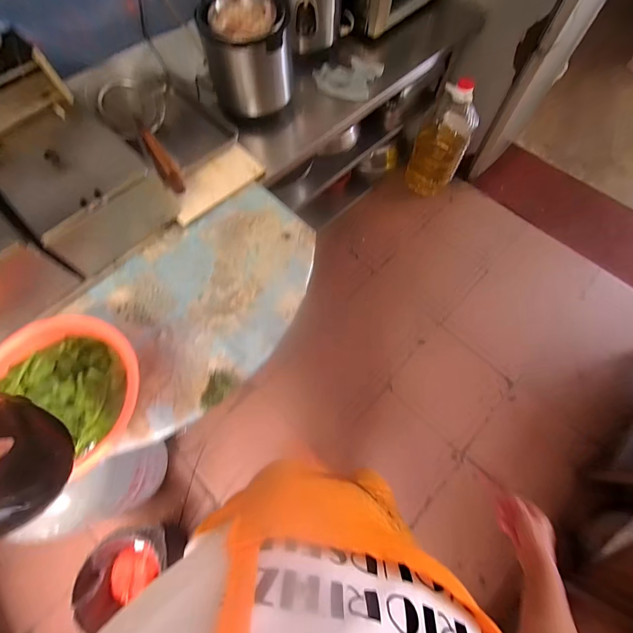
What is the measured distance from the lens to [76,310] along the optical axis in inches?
31.91

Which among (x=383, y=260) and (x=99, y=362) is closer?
(x=99, y=362)

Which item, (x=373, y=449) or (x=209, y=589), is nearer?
(x=209, y=589)

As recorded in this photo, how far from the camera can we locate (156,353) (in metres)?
0.78

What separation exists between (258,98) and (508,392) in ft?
5.20

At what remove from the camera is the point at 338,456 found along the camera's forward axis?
132.5 cm

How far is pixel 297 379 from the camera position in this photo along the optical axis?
4.582ft

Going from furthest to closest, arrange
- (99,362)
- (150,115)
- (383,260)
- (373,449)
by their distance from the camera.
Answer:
(383,260), (373,449), (150,115), (99,362)

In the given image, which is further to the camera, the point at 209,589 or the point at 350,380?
the point at 350,380

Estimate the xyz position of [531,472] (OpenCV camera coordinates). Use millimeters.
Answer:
(901, 655, 1323)

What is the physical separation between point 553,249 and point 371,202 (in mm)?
1015

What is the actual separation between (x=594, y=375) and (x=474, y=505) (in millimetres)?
878

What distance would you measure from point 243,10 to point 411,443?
1.62m

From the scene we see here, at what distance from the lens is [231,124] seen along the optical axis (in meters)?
1.16

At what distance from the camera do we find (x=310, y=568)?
24.3 cm

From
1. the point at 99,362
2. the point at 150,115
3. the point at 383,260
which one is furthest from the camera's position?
the point at 383,260

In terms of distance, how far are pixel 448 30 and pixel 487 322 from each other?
1394 millimetres

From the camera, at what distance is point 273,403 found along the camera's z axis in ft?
4.55

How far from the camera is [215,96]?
1089mm

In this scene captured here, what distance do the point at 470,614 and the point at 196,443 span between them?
4.394 feet

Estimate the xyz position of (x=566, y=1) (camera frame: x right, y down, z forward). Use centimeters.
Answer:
(95.0, -119.4, 119.6)

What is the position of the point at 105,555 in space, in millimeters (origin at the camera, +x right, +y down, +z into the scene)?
(-677, 766, 1013)

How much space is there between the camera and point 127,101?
1.00m
